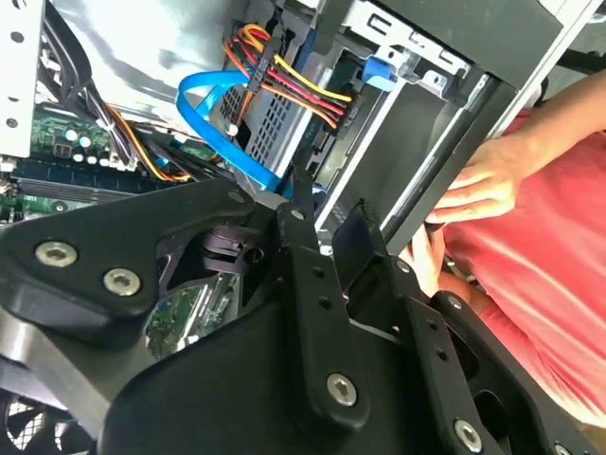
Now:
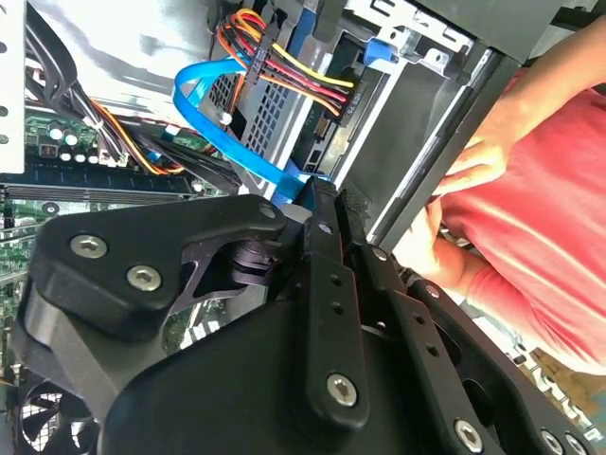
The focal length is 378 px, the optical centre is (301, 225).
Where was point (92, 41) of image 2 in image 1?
[114, 51]
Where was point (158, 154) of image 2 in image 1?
[166, 161]
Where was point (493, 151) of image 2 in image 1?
[502, 186]
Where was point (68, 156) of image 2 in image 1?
[81, 158]
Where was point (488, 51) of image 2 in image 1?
[485, 76]
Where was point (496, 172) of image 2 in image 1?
[504, 208]
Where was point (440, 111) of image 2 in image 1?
[439, 132]
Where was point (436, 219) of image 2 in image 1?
[440, 249]
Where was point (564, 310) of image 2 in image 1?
[572, 355]
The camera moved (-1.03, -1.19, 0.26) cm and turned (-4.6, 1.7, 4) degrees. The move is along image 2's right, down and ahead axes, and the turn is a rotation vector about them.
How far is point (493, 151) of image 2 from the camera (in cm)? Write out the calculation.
Same point in image 1: (502, 186)
Lens distortion: small
With the camera's turn undone = (502, 186) rotated by (4.6, -1.7, -4) degrees = (486, 142)
Disparity in y = 142 - 151 = -9 px, too small to triangulate
Depth: about 44.0 cm
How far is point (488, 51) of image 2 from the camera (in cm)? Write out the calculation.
Same point in image 1: (485, 76)
Lens distortion: small
With the camera's turn undone = (485, 76) rotated by (4.6, -1.7, -4) degrees = (466, 29)
Disparity in x = 466 - 488 = -22 px
Pixels from centre = 466 - 301 = 165 px
Depth = (focal length * move right - pixels from centre * move ahead) / disparity = (378 * (-1.03) - 165 * 0.26) / (-22) = (-389.34 - 42.9) / (-22) = -432.24 / (-22) = 19.6 cm
